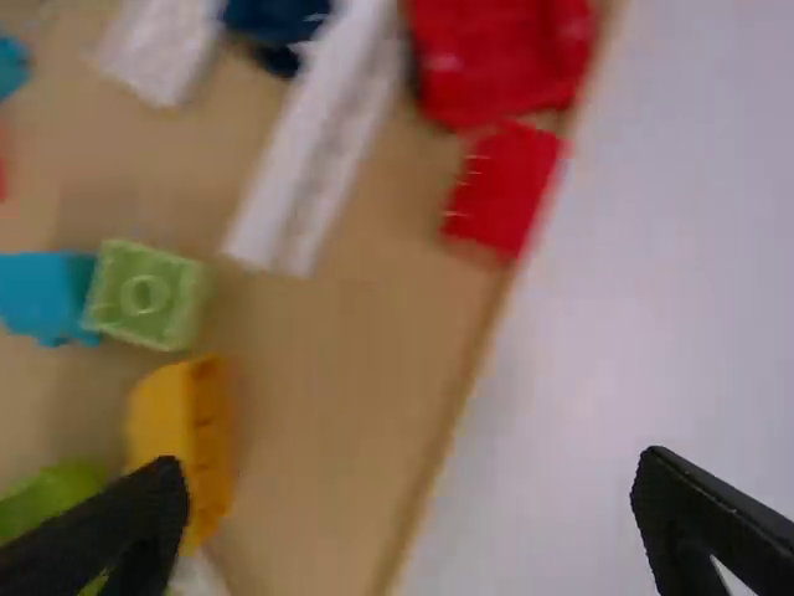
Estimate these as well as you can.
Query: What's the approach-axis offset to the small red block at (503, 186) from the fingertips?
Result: ~5.2 centimetres
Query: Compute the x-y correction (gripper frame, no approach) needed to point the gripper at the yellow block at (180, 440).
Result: 7.6 centimetres left, 3.9 centimetres down
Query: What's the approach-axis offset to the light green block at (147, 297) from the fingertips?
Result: ~8.4 centimetres
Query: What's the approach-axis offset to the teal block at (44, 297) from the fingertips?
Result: ~8.0 centimetres
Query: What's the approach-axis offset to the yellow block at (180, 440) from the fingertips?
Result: ~5.3 centimetres
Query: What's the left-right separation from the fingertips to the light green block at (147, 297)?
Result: 9.3 centimetres left
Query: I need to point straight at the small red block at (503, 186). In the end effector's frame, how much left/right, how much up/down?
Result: 2.3 centimetres right, 4.5 centimetres up
